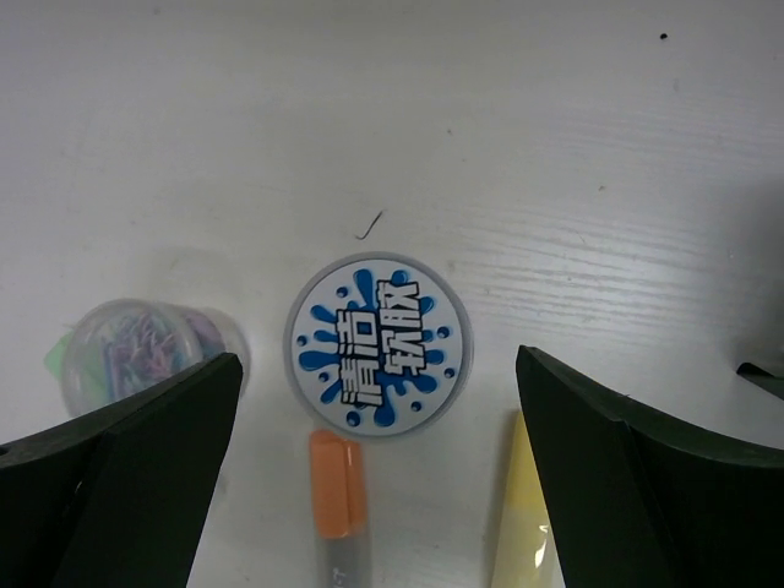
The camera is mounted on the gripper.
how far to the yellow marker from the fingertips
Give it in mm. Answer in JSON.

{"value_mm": 116}

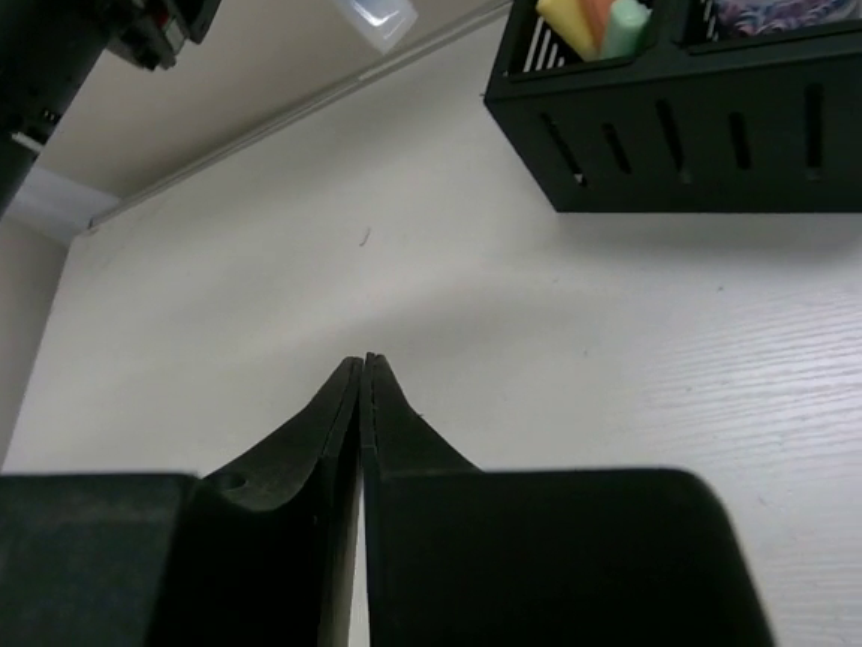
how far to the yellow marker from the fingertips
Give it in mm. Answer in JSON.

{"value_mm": 291}

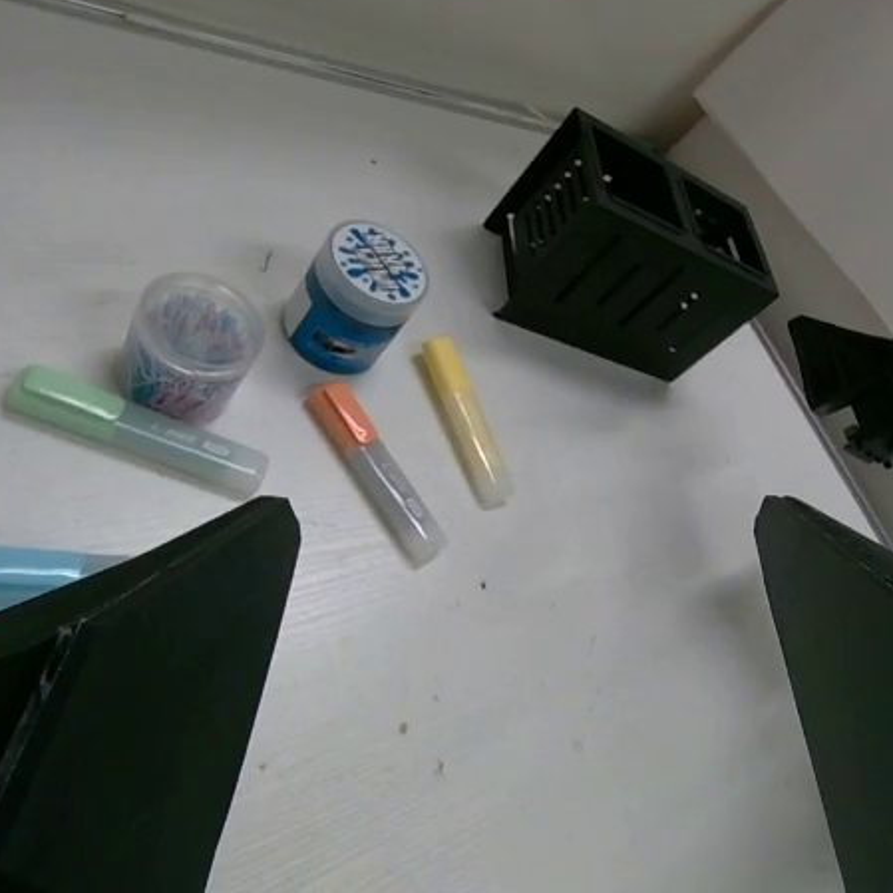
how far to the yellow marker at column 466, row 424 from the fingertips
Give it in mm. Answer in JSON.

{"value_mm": 360}

